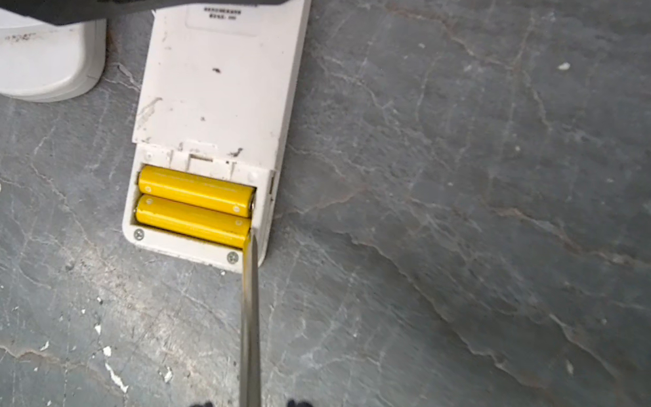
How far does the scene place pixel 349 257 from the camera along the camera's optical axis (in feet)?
0.529

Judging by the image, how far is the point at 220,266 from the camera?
16.6 centimetres

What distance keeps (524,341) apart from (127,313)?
5.58 inches

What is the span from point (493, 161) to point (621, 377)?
2.75 inches

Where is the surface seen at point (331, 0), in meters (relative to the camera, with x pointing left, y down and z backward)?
(-0.001, -0.070, -0.161)

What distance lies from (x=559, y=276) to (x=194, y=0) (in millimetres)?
139

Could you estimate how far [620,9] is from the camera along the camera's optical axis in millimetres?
154

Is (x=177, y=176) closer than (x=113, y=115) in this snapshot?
Yes

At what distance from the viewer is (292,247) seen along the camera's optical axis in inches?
6.42

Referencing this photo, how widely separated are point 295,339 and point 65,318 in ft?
0.320

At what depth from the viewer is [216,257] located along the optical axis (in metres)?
0.151

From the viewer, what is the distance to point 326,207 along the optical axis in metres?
0.162

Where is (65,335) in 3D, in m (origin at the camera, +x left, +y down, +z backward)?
(0.109, 0.052, -0.172)

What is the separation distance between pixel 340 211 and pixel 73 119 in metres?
0.119

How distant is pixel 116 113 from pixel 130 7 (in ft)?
0.230

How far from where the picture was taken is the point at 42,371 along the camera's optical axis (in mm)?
173

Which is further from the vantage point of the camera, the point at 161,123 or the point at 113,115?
the point at 113,115

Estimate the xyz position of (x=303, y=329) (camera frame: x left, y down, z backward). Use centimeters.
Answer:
(0.9, 4.2, -16.3)

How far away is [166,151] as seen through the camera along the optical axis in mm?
151

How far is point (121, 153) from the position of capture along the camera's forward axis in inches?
6.69
